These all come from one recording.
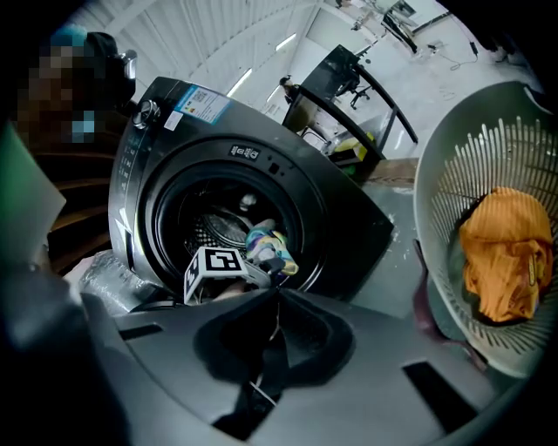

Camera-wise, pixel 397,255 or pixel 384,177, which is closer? Pixel 397,255.
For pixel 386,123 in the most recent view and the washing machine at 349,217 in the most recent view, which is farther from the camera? Pixel 386,123 in the most recent view.
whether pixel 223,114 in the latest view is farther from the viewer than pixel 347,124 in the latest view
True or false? False.
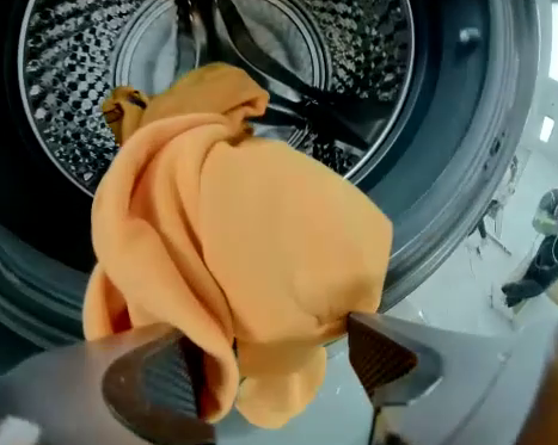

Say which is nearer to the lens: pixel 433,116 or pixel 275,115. Pixel 433,116.
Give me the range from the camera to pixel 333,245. 8.5 centimetres.
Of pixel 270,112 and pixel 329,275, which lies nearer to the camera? Pixel 329,275.
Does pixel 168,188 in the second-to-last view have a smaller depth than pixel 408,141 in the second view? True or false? False.
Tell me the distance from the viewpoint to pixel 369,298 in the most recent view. 8.5 centimetres.
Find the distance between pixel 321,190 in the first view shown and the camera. 27.2 centimetres.
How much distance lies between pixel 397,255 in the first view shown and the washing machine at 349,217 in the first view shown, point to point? 24.5 centimetres.
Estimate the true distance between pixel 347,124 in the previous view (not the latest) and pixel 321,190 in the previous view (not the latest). 51.3 centimetres.
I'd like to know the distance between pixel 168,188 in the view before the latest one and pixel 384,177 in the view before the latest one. 80.7 centimetres.
